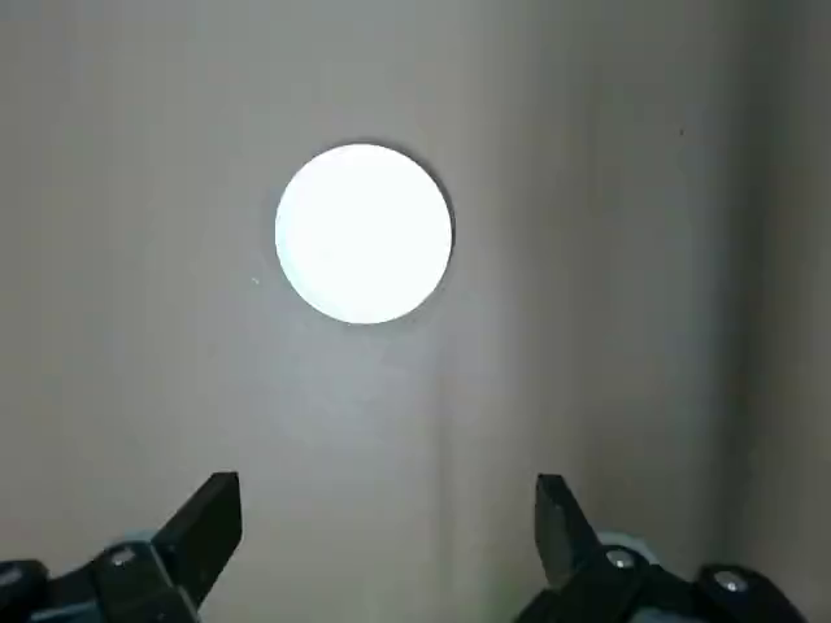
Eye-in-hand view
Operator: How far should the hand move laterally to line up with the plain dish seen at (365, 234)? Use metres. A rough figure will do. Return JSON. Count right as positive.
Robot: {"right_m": -0.05}
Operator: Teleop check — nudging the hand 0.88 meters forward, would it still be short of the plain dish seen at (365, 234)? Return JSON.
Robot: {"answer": false}
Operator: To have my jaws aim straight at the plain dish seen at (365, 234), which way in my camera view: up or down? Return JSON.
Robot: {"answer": "up"}
